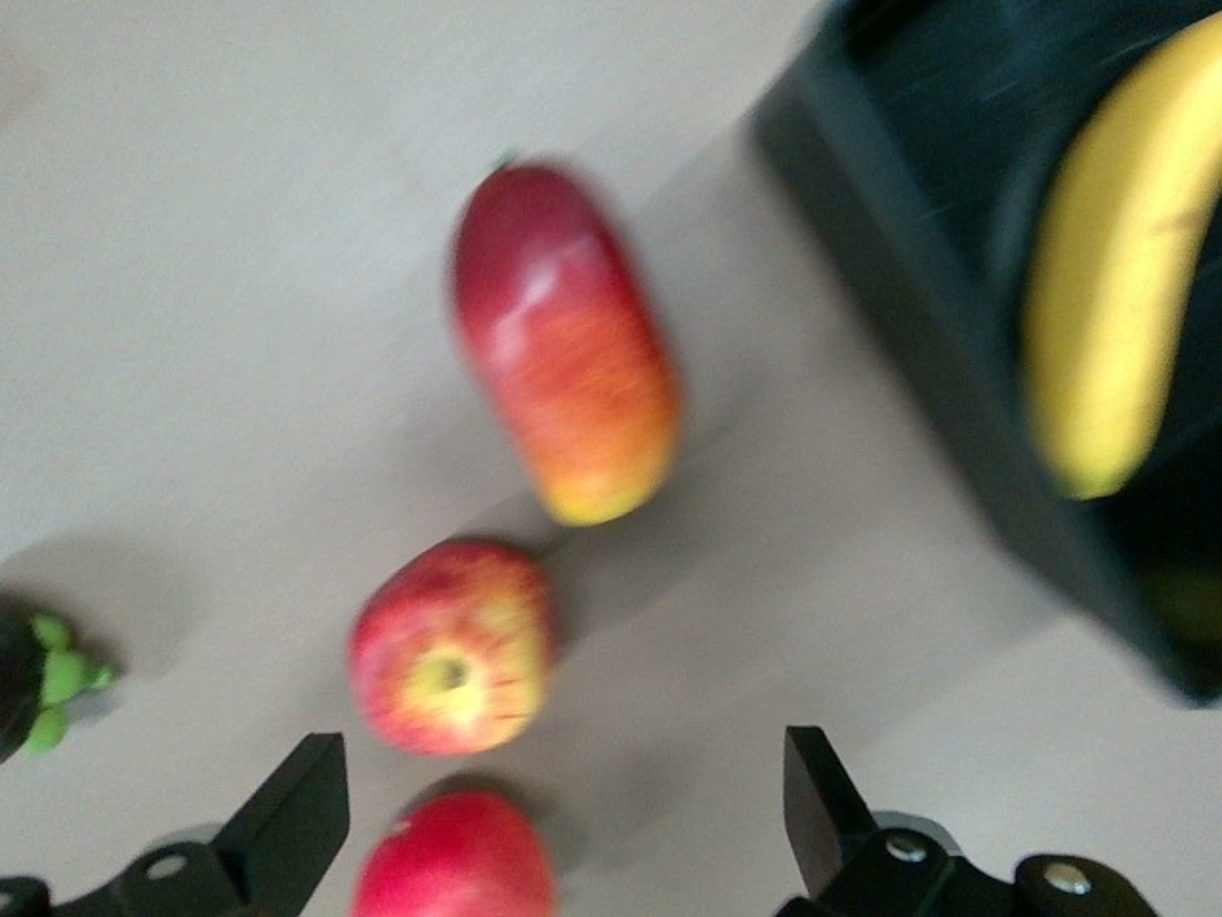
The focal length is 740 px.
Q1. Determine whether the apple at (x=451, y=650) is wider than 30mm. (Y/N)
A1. Y

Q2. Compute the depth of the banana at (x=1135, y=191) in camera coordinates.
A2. Seen from the camera, the banana at (x=1135, y=191) lies at a depth of 0.253m.

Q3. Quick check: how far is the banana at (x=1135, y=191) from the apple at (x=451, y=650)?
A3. The banana at (x=1135, y=191) and the apple at (x=451, y=650) are 0.278m apart.

